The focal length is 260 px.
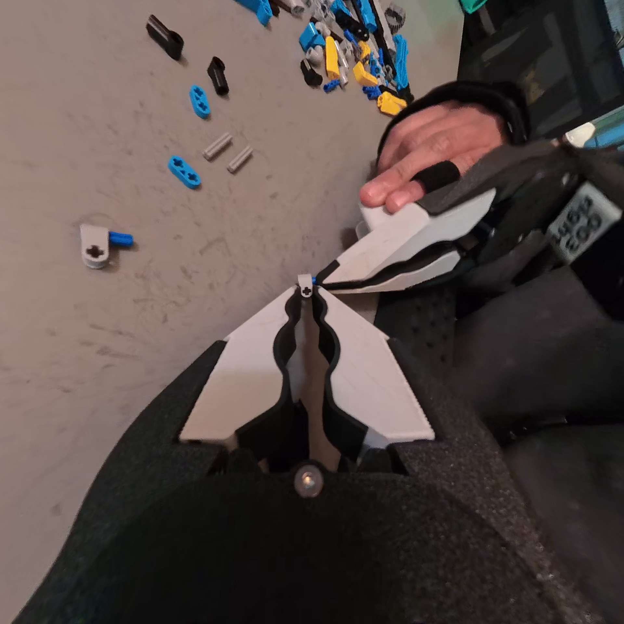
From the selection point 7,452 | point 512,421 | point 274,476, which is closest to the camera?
point 274,476

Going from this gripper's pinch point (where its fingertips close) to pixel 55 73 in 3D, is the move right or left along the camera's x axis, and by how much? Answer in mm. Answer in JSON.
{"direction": "left", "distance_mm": 101}

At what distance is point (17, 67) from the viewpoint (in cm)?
9.6

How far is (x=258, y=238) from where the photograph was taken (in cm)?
15.3

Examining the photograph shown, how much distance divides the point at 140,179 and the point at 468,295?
316mm

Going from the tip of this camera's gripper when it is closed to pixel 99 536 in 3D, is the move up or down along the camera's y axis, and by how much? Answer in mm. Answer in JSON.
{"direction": "down", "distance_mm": 55}

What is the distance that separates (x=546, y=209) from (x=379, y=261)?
0.119 metres

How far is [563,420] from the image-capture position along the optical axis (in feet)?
0.662

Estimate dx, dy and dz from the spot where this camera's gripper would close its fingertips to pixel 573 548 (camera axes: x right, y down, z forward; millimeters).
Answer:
(156, 156, 4)

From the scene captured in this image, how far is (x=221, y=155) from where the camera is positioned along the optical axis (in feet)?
0.481

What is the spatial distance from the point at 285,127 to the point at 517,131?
0.494ft

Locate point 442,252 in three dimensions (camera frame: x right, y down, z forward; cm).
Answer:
(8.3, -3.8, 16.7)

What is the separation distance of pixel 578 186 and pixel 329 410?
20.0 cm

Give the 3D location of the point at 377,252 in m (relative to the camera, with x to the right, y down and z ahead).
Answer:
(0.035, -0.032, 0.140)

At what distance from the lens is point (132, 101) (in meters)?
0.120

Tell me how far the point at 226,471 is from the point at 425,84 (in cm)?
59.1

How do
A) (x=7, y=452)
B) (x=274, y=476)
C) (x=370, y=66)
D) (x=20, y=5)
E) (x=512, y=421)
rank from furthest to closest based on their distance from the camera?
1. (x=370, y=66)
2. (x=512, y=421)
3. (x=20, y=5)
4. (x=7, y=452)
5. (x=274, y=476)

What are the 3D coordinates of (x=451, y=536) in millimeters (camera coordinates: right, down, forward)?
(24, 38, 45)

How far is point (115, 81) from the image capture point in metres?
0.117

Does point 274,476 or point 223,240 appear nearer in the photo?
point 274,476

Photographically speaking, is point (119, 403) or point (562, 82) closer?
point (119, 403)

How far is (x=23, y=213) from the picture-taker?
0.295 ft

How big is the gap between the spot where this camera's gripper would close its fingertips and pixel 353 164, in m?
0.149

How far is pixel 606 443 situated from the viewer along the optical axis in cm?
17.6

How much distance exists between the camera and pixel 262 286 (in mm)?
148

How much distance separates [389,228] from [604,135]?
708.7 centimetres

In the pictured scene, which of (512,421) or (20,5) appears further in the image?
(512,421)
